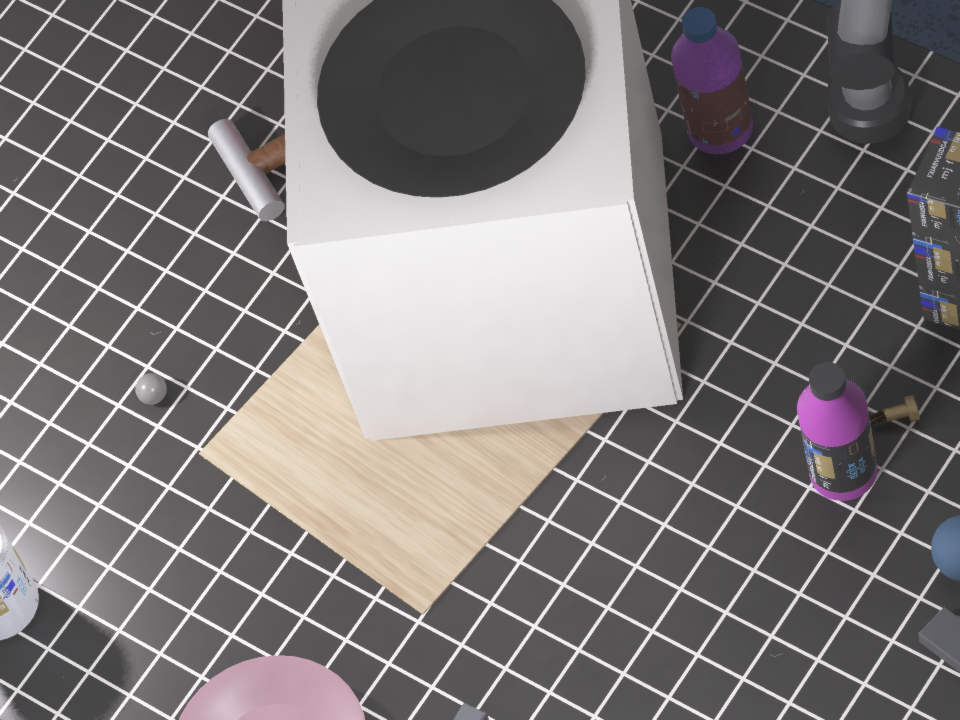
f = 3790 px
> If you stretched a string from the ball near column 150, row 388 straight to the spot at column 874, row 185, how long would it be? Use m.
Roughly 0.68 meters in a straight line.
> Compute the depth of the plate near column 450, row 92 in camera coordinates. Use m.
About 3.14 meters.
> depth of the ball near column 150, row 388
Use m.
I'd estimate 3.41 meters.
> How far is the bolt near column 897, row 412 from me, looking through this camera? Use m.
Close to 3.28 meters.
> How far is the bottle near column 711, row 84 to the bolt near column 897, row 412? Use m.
I get 0.34 meters.
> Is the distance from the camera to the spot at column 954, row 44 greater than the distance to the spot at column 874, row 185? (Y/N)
Y
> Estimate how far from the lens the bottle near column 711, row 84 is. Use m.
I'd say 3.37 meters.
